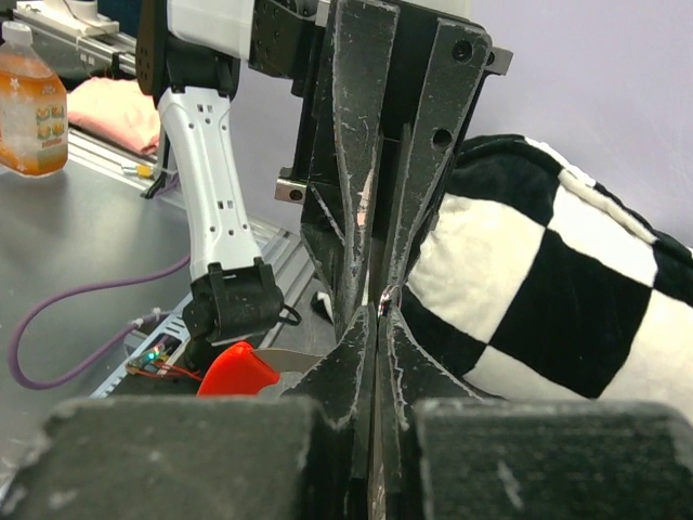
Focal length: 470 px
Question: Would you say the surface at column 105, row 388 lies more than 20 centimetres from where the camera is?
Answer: Yes.

